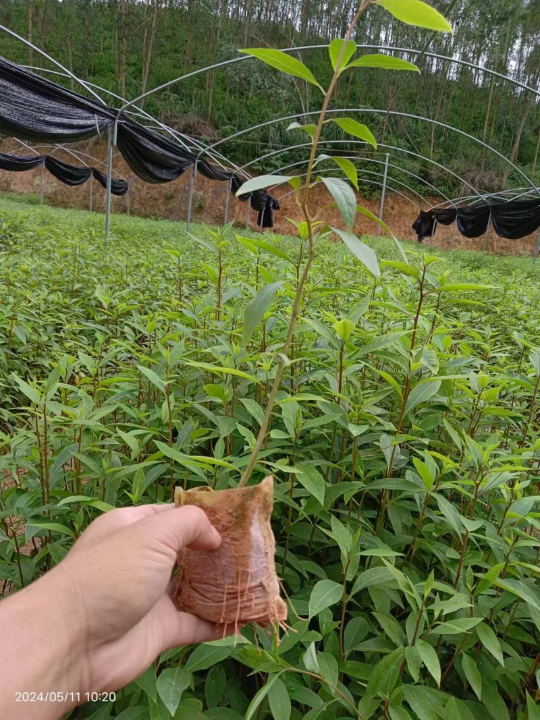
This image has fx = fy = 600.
Q: gripper aperture needed for the fiber pot wrapping? A rough figure will do.
A: 67 mm
Q: How big is the fiber pot wrapping along its longest side? A rough figure will do.
A: 95 mm
